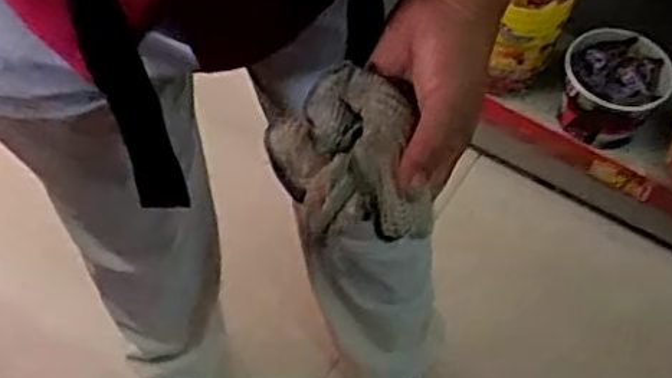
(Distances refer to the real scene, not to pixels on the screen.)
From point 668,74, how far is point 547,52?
0.554 ft

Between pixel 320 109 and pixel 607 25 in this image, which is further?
pixel 607 25

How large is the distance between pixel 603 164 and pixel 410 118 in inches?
33.61

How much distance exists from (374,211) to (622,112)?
784mm

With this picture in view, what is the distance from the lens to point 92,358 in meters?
1.124

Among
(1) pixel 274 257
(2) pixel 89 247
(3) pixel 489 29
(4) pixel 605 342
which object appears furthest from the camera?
(4) pixel 605 342

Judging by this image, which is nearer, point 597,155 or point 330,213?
point 330,213

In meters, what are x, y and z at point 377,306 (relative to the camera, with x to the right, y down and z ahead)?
(0.048, 0.134, 0.942)

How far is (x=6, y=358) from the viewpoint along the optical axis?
1.132 metres

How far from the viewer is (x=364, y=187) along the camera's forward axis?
46.1cm

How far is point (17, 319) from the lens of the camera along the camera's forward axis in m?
1.155

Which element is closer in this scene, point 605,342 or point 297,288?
point 297,288

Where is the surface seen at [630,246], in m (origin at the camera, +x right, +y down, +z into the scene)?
(0.533, 0.104, 1.480)

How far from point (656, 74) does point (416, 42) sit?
2.610 feet

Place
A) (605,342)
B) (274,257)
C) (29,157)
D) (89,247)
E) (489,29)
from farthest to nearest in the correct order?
(605,342), (274,257), (89,247), (29,157), (489,29)

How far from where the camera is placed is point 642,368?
1307mm

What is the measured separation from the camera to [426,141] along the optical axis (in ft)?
1.483

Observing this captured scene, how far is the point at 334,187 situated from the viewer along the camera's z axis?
0.472 meters

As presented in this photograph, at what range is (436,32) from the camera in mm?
458

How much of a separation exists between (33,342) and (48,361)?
0.035 metres

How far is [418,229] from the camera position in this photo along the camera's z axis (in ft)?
1.479

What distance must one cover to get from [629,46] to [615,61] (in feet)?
0.099

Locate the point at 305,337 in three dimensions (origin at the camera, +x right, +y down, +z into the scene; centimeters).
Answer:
(-4.1, 20.2, 113.2)
